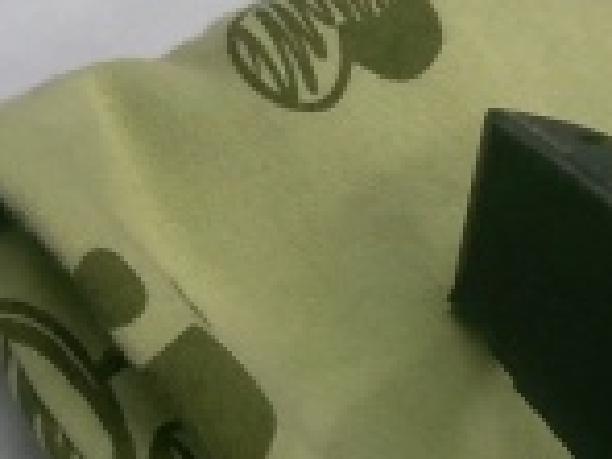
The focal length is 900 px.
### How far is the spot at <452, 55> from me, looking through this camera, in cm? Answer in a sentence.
The range from the camera to the spot at <452, 55> is 11.0cm.

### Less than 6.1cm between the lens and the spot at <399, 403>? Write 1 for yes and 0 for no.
0

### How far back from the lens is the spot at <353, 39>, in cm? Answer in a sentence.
The spot at <353, 39> has a depth from the camera of 10.8cm.

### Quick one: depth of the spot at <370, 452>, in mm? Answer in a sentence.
The distance from the camera to the spot at <370, 452> is 88mm.

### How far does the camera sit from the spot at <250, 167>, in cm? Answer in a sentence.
The spot at <250, 167> has a depth from the camera of 9.9cm.

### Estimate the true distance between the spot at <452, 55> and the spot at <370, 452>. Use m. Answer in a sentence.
The spot at <370, 452> lies at a distance from the spot at <452, 55> of about 0.048m.

